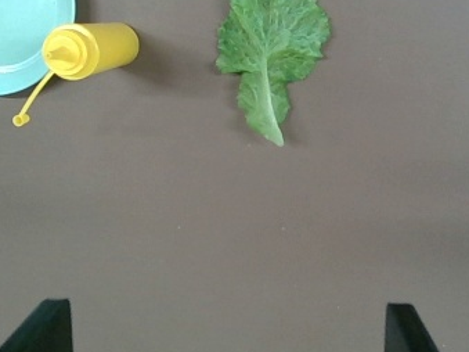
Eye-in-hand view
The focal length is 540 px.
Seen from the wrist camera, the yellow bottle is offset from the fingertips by 14.2 cm to the left.
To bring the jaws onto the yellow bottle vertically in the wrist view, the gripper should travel 8.3 cm up.
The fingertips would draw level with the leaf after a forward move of 41.6 cm.
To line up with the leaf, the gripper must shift right.
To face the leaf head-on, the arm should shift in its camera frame up.
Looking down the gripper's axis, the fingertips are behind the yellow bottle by 28.6 cm.
